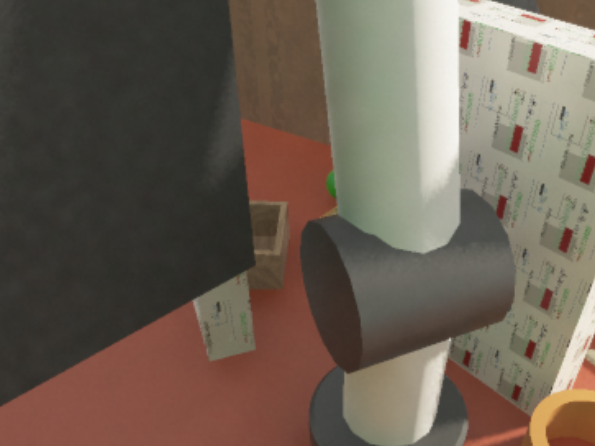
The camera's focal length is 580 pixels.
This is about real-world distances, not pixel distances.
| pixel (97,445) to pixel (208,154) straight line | 25.9 centimetres |
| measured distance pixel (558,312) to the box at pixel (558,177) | 10.4 centimetres |
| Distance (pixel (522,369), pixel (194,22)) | 34.9 centimetres |
